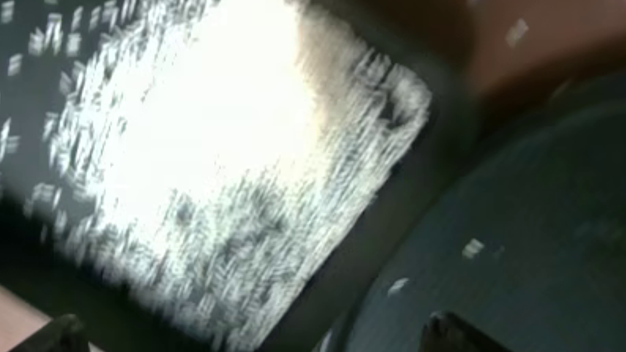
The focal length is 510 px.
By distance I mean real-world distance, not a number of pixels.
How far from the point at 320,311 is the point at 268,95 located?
0.346ft

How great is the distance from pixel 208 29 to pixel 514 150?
0.496 ft

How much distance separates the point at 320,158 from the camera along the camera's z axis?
0.802 ft

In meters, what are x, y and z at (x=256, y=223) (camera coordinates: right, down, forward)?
(-0.028, 0.023, 0.252)

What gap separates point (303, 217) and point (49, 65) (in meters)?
0.14

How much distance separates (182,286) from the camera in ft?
0.85

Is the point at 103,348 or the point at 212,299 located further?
the point at 212,299

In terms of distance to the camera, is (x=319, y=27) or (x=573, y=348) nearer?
(x=319, y=27)

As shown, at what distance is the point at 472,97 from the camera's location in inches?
9.61

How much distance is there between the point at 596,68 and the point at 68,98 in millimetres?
246

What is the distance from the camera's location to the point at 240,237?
0.831 ft

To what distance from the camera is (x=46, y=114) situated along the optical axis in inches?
9.28

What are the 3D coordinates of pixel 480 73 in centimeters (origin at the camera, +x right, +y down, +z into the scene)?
(7.5, -4.7, 24.2)

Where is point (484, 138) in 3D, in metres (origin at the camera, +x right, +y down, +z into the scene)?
(0.079, -0.018, 0.247)

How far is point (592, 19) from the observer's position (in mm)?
240

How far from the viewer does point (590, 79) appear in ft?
0.80

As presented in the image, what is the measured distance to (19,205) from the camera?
9.67 inches

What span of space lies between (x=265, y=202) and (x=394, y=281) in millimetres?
74

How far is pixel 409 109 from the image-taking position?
0.796 feet

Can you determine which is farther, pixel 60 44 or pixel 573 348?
pixel 573 348

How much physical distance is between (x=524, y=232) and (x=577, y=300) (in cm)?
4.5
